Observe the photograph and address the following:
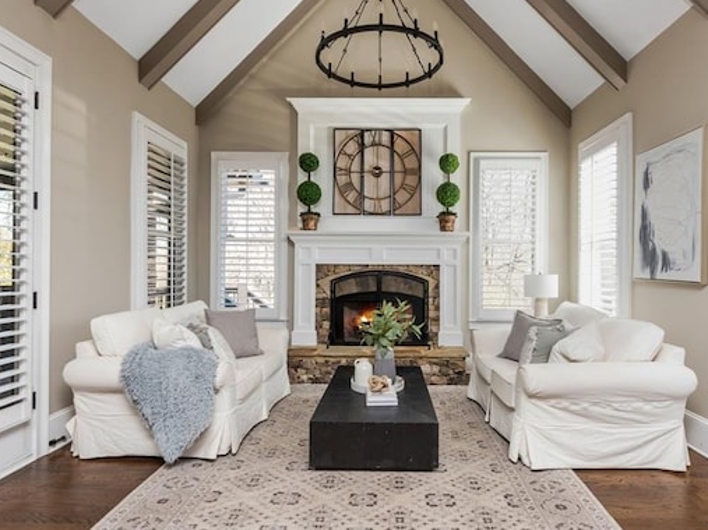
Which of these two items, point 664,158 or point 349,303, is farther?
point 349,303

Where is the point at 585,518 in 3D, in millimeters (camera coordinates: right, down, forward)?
(1115, 1218, 2348)

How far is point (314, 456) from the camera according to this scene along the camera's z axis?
9.63 feet

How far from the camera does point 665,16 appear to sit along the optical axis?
11.7 ft

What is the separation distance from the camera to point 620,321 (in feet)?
10.9

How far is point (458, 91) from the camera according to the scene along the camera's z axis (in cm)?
568

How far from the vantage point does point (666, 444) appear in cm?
286

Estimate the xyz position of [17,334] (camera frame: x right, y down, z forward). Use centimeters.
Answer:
(-198, 41, 309)

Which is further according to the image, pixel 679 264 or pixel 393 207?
pixel 393 207

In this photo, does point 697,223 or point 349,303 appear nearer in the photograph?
point 697,223

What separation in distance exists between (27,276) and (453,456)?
2.84 meters

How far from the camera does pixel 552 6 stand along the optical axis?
4.15m

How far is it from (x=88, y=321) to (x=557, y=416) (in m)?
3.27

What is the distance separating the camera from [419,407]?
3128 mm

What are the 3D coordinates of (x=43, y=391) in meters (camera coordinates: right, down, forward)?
(-1.94, 0.80, 3.28)

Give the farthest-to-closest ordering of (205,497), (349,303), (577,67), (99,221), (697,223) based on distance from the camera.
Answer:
1. (349,303)
2. (577,67)
3. (99,221)
4. (697,223)
5. (205,497)

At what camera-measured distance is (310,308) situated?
18.6 feet

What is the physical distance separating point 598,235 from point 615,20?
191 centimetres

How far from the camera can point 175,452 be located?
9.70ft

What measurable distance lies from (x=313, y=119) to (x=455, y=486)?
4259mm

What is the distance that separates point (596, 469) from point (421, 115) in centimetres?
404

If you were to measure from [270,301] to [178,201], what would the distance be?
1466 millimetres

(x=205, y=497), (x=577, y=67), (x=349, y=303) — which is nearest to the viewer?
(x=205, y=497)
